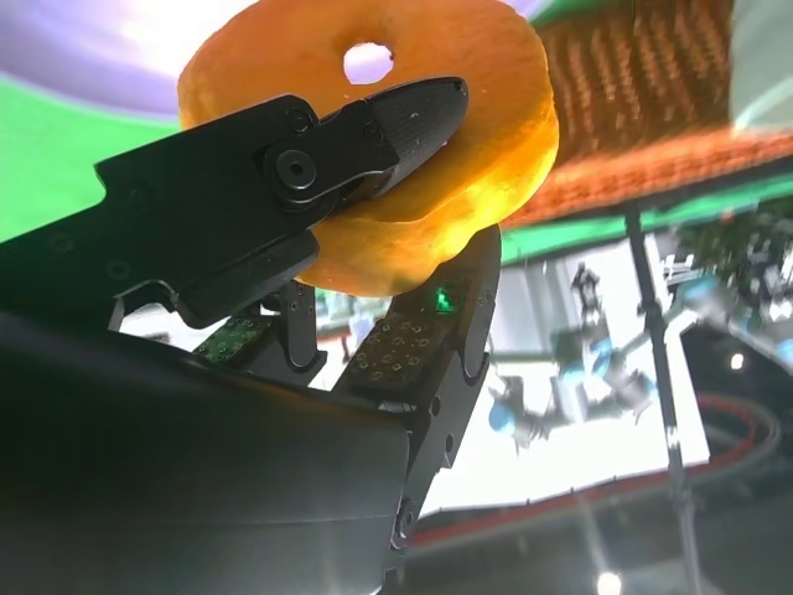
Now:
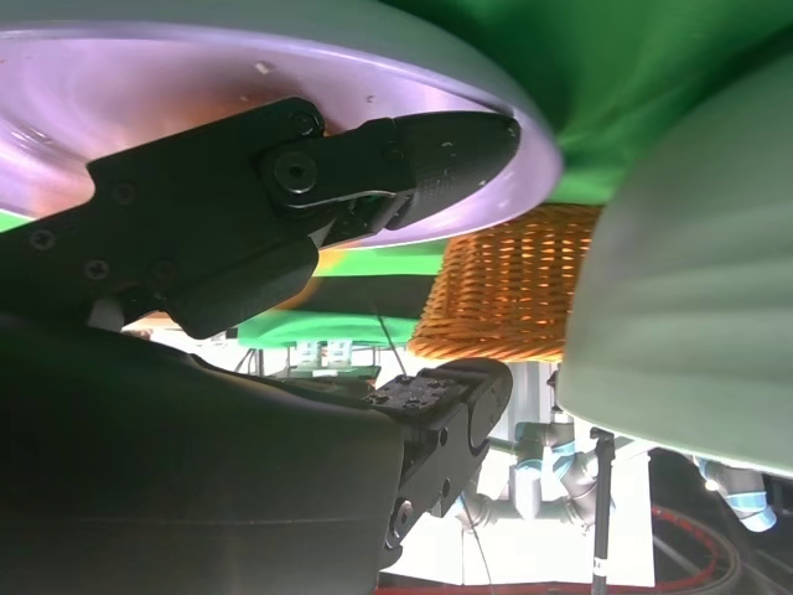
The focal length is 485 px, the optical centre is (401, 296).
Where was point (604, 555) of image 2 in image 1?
[674, 423]
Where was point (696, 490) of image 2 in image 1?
[723, 369]
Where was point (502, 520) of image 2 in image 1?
[554, 430]
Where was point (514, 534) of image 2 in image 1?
[569, 440]
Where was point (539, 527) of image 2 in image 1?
[592, 427]
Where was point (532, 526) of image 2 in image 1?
[584, 428]
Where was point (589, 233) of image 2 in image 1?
[662, 16]
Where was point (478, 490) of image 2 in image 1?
[525, 408]
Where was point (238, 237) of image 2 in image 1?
on the gripper
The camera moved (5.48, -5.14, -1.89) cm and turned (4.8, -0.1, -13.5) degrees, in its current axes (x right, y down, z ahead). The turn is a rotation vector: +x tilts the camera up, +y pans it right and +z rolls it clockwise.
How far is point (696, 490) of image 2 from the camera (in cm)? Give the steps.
In image 1: (723, 369)
Lens distortion: small
With the camera's turn undone = (723, 369) rotated by (-4.8, 0.1, 13.5) degrees = (700, 487)
Parallax in x = 700 - 696 = 4 px, too small to triangulate
Depth by eye ≈ 492.8 cm
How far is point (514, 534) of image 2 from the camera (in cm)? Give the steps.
In image 1: (569, 440)
Lens distortion: small
With the camera's turn undone = (569, 440) rotated by (-4.8, 0.1, 13.5) degrees = (531, 522)
Parallax in x = 531 - 514 = 17 px
Pixels from centre = 531 - 401 = 130 px
Depth = (focal length · move right - pixels from centre · move ahead) / parallax = (485 · 5.48 - 130 · (-1.89)) / 17 = (2657.8 - (-245.7)) / 17 = 2903.5 / 17 = 170.8 cm
